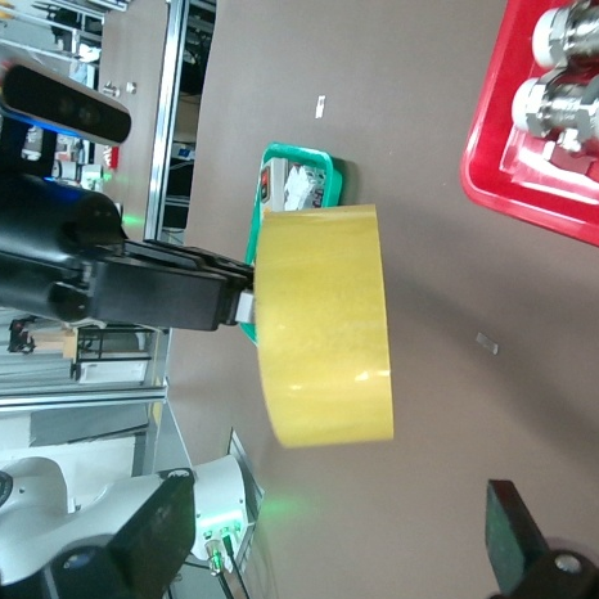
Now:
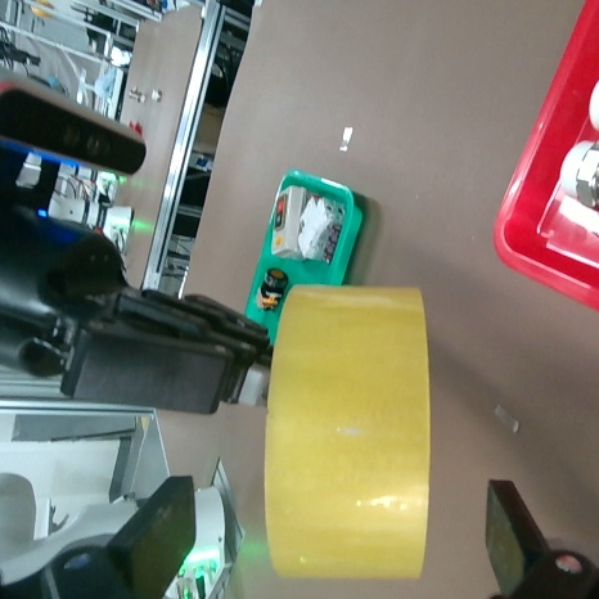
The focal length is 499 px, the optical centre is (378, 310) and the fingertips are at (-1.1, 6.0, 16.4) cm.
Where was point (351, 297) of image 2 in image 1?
[320, 215]
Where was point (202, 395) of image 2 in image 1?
[203, 314]
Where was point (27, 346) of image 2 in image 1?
[52, 289]
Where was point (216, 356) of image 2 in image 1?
[212, 279]
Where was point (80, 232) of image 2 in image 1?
[83, 191]
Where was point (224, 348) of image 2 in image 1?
[218, 275]
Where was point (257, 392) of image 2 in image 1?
[250, 311]
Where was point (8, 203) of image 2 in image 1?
[17, 173]
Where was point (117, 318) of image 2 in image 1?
[125, 256]
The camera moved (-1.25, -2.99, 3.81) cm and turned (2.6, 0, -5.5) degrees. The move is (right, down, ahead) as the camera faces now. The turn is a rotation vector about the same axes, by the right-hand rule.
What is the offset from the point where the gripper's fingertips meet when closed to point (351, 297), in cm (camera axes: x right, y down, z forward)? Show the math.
In image 1: (320, 215)
Lens distortion: small
With the camera's turn undone = (320, 215) rotated by (-2.6, 0, 5.5) degrees = (329, 233)
Disparity in y = 233 - 297 = -64 px
Pixels from centre = 233 - 310 = -77 px
Depth = (focal length × move down - pixels from centre × move ahead) / disparity = (499 × (-2.99) - (-77) × 3.81) / (-64) = (-1492.01 - (-293.37)) / (-64) = -1198.64 / (-64) = 18.7 cm
Right of the camera = (x - centre x) × depth / focal length = (351 - 378) × 18.7 / 499 = -1.0 cm
Down from the camera = (y - centre y) × depth / focal length = (297 - 310) × 18.7 / 499 = -0.5 cm
Offset = (right, down, depth) - fingertips = (-1.0, -0.5, 18.7) - (-1.1, 6.0, 16.4) = (0.1, -6.5, 2.3) cm
Between the fingers? no
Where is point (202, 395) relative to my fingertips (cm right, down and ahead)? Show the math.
In image 1: (203, 314)
Lens distortion: small
With the camera's turn undone = (203, 314) rotated by (-2.6, 0, 5.5) degrees = (202, 320)
Disparity in y = 320 - 395 = -75 px
Pixels from centre = 320 - 310 = 10 px
Depth = (focal length × move down - pixels from centre × move ahead) / disparity = (499 × (-2.99) - 10 × 3.81) / (-75) = (-1492.01 - 38.1) / (-75) = -1530.11 / (-75) = 20.4 cm
Right of the camera = (x - centre x) × depth / focal length = (202 - 378) × 20.4 / 499 = -7.2 cm
Down from the camera = (y - centre y) × depth / focal length = (395 - 310) × 20.4 / 499 = 3.5 cm
Offset = (right, down, depth) - fingertips = (-7.2, 3.5, 20.4) - (-1.1, 6.0, 16.4) = (-6.1, -2.5, 4.0) cm
Between the fingers? no
